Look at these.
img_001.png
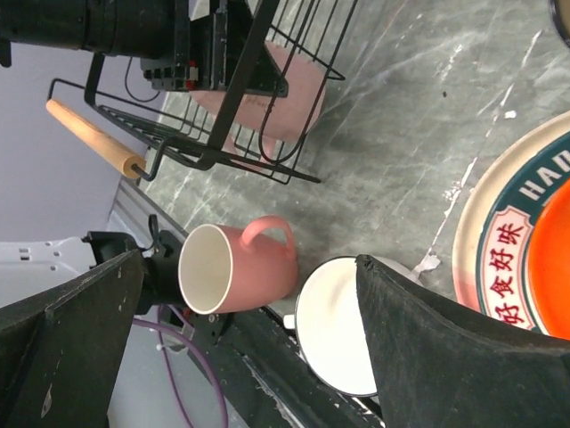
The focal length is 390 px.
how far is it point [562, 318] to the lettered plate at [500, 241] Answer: Between point [562, 318] and the lettered plate at [500, 241], the distance is 2.2 in.
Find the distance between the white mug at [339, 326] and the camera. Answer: The depth of the white mug at [339, 326] is 14.0 in.
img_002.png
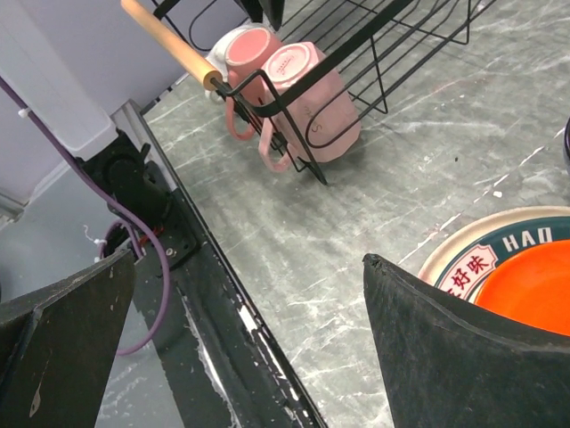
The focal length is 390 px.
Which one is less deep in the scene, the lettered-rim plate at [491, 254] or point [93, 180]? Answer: The lettered-rim plate at [491, 254] and point [93, 180] differ in depth, and the closer of them is the lettered-rim plate at [491, 254].
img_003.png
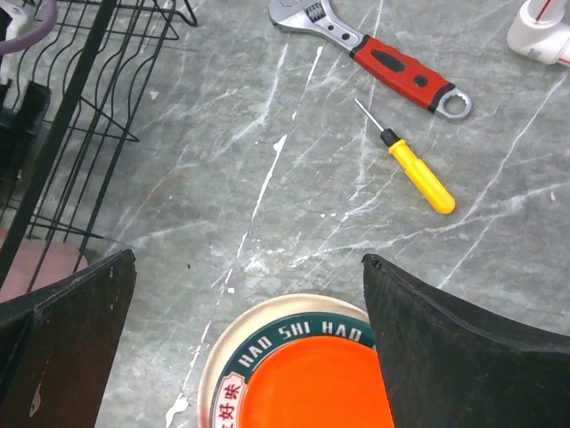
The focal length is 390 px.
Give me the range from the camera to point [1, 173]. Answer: The distance between the lens and point [1, 173] is 14.0 in.
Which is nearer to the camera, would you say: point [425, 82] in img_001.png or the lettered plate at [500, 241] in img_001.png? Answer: Weighing point [425, 82] in img_001.png against the lettered plate at [500, 241] in img_001.png for camera distance, the nearer is the lettered plate at [500, 241] in img_001.png.
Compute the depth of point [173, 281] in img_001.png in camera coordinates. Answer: From the lens, point [173, 281] in img_001.png is about 19.1 in away.
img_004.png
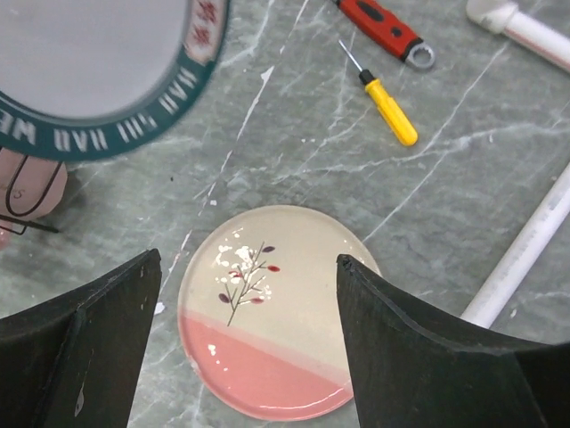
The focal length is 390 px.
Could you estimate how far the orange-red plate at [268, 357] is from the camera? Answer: The estimated depth of the orange-red plate at [268, 357] from the camera is 15.1 in.
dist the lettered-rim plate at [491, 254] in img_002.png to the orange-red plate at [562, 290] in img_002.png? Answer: From the lettered-rim plate at [491, 254] in img_002.png to the orange-red plate at [562, 290] in img_002.png it is 2.1 in.
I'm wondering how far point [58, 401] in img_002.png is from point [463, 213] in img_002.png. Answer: A string stretched from point [463, 213] in img_002.png to point [58, 401] in img_002.png would measure 14.4 in.
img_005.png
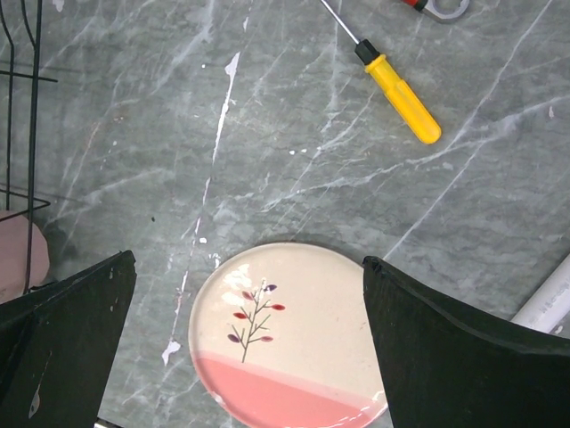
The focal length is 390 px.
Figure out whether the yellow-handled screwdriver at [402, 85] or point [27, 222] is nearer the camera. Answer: Comparing point [27, 222] and the yellow-handled screwdriver at [402, 85], the smaller distance from the camera belongs to the yellow-handled screwdriver at [402, 85].
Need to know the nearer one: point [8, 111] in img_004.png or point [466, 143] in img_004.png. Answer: When point [8, 111] in img_004.png and point [466, 143] in img_004.png are compared by distance to the camera, the closer is point [8, 111] in img_004.png.
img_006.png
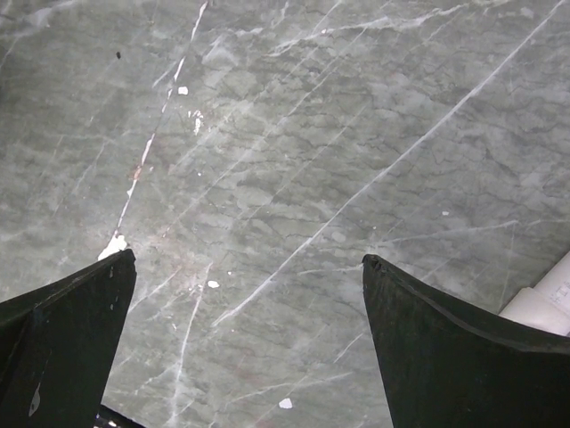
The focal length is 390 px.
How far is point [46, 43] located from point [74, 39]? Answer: Point [74, 39] lies at a distance from point [46, 43] of about 0.9 in.
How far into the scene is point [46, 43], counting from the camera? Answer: Seen from the camera, point [46, 43] lies at a depth of 10.8 in.
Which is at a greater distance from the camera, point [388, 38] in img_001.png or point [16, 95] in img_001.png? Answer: Ranking point [388, 38] in img_001.png and point [16, 95] in img_001.png by depth, the farther comes out as point [16, 95] in img_001.png.
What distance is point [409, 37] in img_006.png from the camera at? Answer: Along the camera's viewing axis, point [409, 37] in img_006.png is 10.2 in out.
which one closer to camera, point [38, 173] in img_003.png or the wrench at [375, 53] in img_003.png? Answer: For point [38, 173] in img_003.png versus the wrench at [375, 53] in img_003.png, closer to the camera is point [38, 173] in img_003.png.
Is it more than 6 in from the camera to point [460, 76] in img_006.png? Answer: Yes
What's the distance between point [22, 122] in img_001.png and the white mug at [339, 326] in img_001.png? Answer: The distance separating point [22, 122] in img_001.png and the white mug at [339, 326] in img_001.png is roughly 22.2 in.
